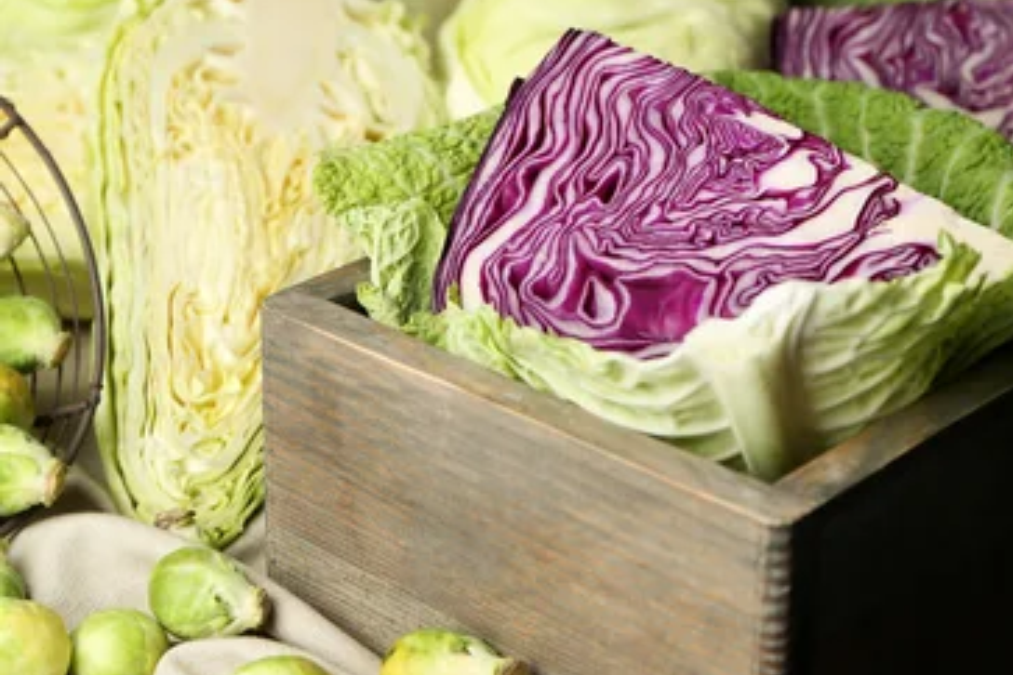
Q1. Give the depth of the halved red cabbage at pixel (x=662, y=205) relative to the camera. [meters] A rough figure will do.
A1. Approx. 0.84 m.

